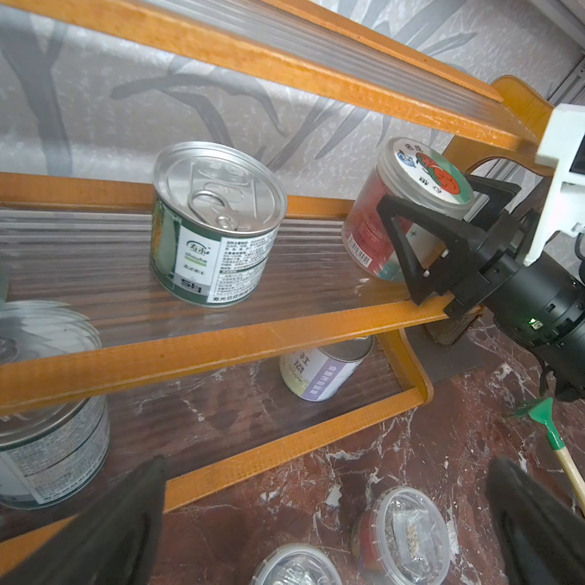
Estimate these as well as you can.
lateral correction for the lid near (430, 170)	right
the lid near (430, 170) camera distance (inches)	10
